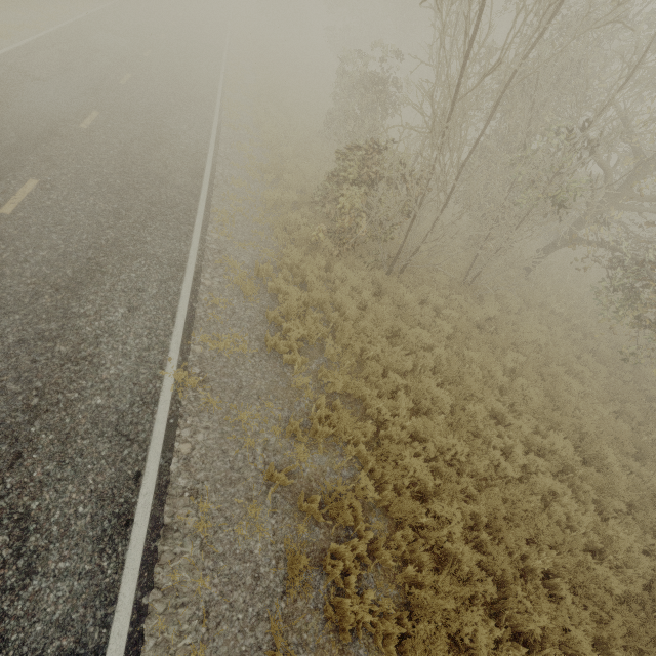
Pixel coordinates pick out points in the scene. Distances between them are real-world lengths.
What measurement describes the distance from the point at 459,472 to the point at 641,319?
8.00 meters

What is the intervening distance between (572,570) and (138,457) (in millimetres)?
7642

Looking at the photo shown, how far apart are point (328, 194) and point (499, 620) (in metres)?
11.0

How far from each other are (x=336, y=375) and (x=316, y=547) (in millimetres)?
2988

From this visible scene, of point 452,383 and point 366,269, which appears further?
point 366,269

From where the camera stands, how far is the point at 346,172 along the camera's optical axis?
30.3 ft

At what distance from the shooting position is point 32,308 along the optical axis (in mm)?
5625

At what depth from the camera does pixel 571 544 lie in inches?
254

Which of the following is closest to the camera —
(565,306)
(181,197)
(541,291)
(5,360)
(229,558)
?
(229,558)

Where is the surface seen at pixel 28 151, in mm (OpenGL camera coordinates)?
(-7620, 4494, -8336)

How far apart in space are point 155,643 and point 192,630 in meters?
0.39

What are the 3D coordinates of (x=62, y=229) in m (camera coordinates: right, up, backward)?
(-5.70, 2.12, -7.02)

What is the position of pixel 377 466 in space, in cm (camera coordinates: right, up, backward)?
(91, -253, -597)

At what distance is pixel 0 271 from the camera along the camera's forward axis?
586 cm

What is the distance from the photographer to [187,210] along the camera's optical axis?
30.2 feet

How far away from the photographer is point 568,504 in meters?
6.96

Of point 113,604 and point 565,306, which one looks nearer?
point 113,604

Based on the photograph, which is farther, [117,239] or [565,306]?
[565,306]

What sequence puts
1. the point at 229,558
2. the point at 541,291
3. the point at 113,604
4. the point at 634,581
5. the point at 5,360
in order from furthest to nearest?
the point at 541,291, the point at 634,581, the point at 5,360, the point at 229,558, the point at 113,604

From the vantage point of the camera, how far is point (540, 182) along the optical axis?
32.3ft

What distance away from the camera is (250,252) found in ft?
30.3

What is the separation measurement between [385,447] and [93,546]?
177 inches

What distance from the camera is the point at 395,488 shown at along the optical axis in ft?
20.3
